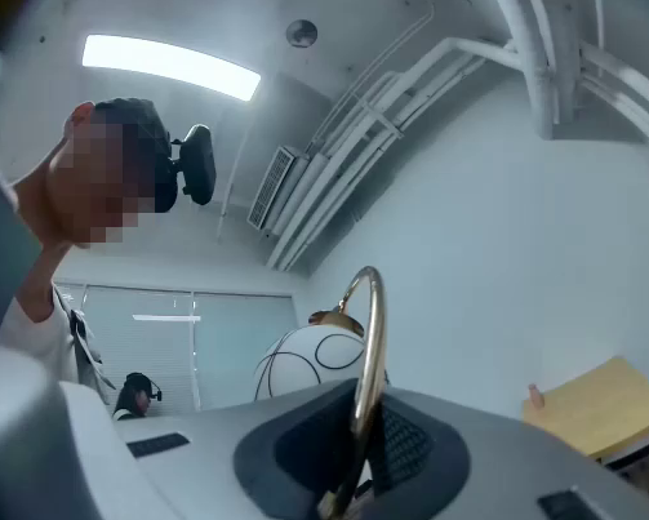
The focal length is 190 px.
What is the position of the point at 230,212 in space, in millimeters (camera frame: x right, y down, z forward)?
(-966, -495, 1952)

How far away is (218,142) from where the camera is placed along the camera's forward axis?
1.325 m

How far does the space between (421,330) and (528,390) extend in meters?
0.355

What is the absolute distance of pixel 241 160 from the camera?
1479 millimetres

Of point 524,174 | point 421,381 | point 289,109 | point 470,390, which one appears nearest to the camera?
point 524,174

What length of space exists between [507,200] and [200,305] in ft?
6.772

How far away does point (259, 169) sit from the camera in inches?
51.09

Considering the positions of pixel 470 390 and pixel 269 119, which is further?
pixel 269 119

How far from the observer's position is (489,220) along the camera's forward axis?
1.145 ft

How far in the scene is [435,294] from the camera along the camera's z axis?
478mm

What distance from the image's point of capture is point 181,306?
154.0 cm

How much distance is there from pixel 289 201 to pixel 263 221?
1.296 feet

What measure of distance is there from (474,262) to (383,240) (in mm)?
289

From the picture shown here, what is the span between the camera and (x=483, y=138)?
34.5cm

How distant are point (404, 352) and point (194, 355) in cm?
171.1

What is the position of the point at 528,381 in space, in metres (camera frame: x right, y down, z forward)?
(0.495, 0.293, 0.262)

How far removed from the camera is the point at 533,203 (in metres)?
0.267

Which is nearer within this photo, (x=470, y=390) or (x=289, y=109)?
(x=470, y=390)

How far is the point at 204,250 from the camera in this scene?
1771 millimetres

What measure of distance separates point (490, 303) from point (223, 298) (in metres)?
1.881

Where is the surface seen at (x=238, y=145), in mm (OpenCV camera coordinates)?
(-696, -903, 1423)

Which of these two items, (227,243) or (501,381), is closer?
(501,381)

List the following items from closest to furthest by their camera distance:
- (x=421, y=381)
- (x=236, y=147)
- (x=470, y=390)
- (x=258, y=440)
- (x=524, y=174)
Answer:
(x=258, y=440)
(x=524, y=174)
(x=470, y=390)
(x=421, y=381)
(x=236, y=147)
